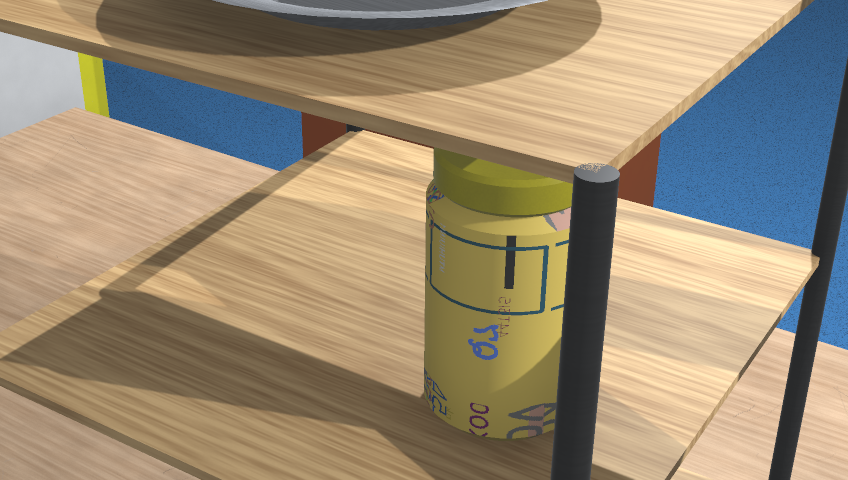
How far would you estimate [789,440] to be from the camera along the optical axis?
2.213 ft

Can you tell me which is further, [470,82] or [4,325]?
[4,325]

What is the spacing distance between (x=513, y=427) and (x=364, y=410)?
6.6 centimetres

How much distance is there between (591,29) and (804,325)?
0.292 metres

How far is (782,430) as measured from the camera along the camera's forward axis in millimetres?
674

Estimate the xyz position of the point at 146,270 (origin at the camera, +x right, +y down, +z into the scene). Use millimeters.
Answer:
(-139, 15, 601)

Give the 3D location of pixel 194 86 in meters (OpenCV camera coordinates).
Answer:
(-0.737, -0.493, 3.854)

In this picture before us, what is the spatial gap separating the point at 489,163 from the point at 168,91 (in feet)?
11.505

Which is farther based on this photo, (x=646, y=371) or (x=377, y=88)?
(x=646, y=371)

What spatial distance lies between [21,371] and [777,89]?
3649 millimetres

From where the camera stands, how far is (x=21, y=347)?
1.768ft

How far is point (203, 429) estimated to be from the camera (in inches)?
19.21

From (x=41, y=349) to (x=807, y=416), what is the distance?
0.494 m

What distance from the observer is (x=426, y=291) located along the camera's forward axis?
47.4cm

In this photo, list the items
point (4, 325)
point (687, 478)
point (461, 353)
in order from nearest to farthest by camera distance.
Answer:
point (461, 353) < point (687, 478) < point (4, 325)

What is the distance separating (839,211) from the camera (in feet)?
1.987

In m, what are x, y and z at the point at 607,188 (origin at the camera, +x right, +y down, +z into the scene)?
(0.047, -0.013, 0.310)

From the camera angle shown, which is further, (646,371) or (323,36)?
(646,371)

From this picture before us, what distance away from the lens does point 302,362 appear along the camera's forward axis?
1.741ft

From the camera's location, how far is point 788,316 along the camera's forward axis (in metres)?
2.667

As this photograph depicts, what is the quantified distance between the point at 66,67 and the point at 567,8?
34.79 inches

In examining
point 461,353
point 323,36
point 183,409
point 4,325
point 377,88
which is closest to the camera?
point 377,88

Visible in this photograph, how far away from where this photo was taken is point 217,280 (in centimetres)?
59.3
